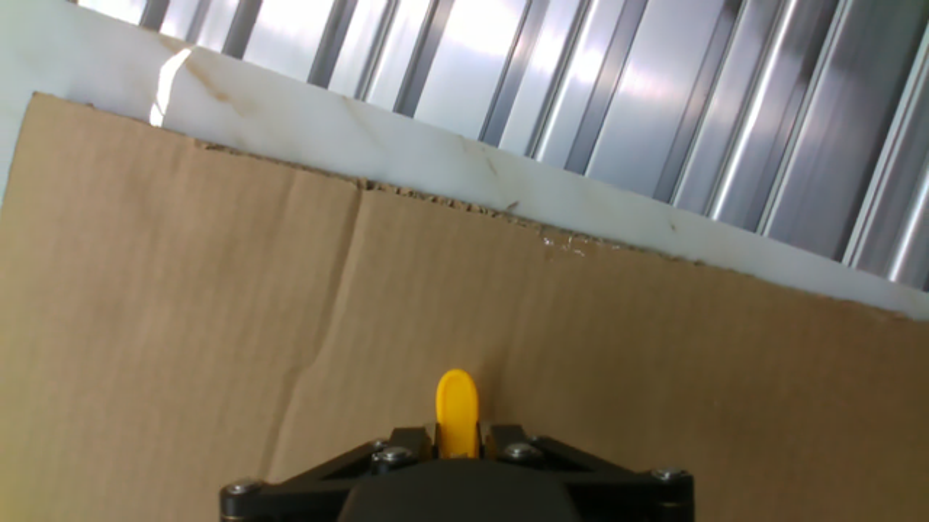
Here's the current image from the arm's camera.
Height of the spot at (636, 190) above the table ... 0.0 centimeters.
